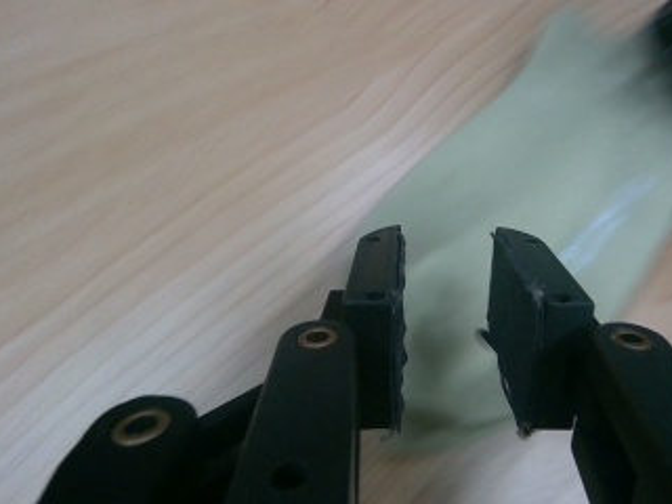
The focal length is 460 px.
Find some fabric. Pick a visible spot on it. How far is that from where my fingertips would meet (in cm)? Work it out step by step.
Where the fingertips would meet: at (444, 282), depth ≈ 11.4 cm
Fabric: at (582, 162), depth ≈ 17.1 cm
Forward = object depth − fingertip depth = 17.1 − 11.4 = 5.7 cm
Right of the fingertips ≈ 5.7 cm
Down from the fingertips ≈ -4.1 cm
Straight-line distance = √(forward² + right² + down²) = √(5.7² + 5.7² + (-4.1)²) = 9.0 cm
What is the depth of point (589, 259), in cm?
15.3
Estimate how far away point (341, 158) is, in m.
0.161
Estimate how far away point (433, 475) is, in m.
0.116
